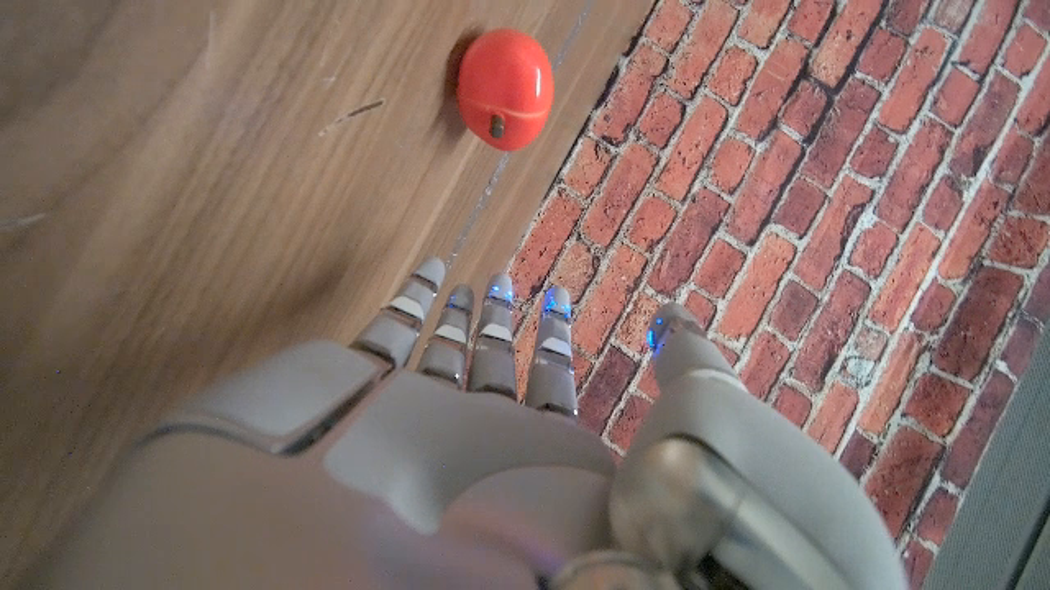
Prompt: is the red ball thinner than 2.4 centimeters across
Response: No

